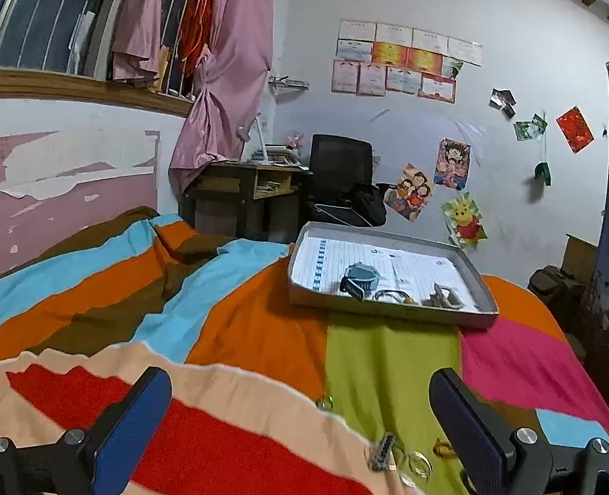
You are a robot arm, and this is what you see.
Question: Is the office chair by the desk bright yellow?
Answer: No, it's black.

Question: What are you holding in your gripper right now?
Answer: I'm not holding anything; my gripper is open and empty.

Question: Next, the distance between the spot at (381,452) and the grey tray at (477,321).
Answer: Straight-line distance, the spot at (381,452) to the grey tray at (477,321): 26.9 centimetres.

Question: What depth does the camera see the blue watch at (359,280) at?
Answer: The scene depth at the blue watch at (359,280) is 44.7 centimetres.

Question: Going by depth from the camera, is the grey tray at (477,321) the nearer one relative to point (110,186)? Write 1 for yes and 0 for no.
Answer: 1

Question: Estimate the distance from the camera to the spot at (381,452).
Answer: The distance between the lens and the spot at (381,452) is 26.9 centimetres.

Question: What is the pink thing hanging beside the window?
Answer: It's a pink curtain.

